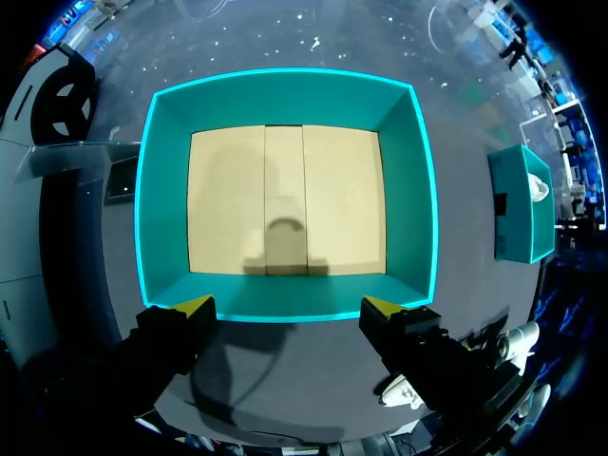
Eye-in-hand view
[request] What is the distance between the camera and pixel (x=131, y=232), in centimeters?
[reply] 32.8 cm
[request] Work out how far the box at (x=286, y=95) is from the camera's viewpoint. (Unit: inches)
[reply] 9.7 in
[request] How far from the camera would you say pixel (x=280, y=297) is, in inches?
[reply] 9.5 in
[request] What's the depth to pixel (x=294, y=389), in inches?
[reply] 13.4 in
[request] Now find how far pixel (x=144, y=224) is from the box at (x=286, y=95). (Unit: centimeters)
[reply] 26.3 cm
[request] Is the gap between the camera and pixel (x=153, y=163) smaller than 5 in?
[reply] no
